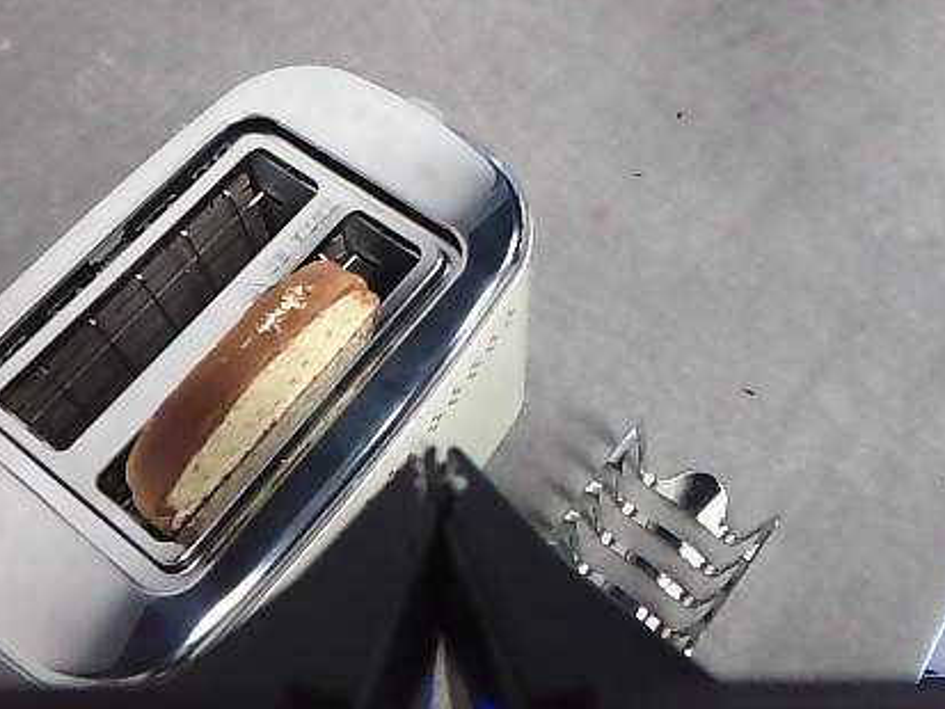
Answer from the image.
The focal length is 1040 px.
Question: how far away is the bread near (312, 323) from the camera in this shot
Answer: around 0.325 m

